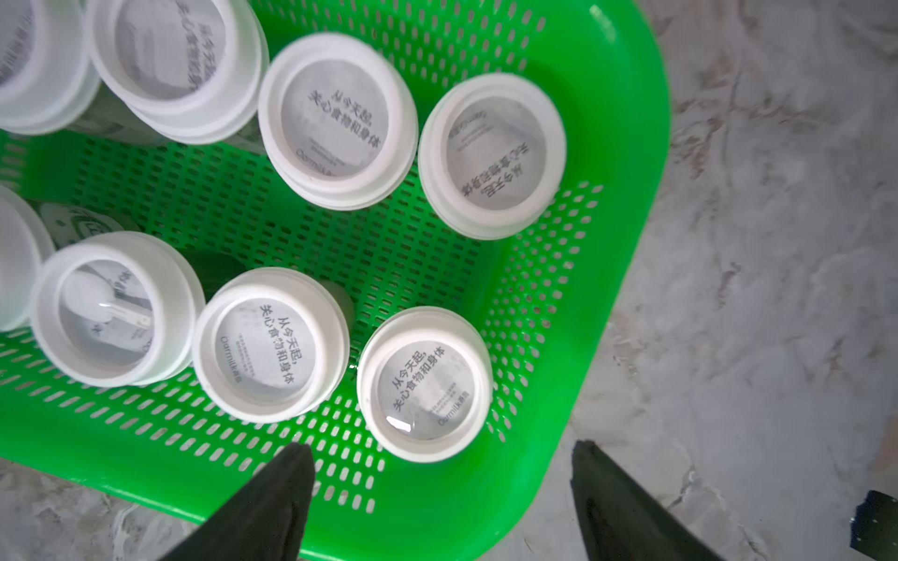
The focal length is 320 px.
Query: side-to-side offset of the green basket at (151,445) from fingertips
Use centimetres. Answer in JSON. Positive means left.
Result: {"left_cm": 13.6}
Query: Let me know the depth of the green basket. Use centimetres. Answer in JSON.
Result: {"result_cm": 14.6}
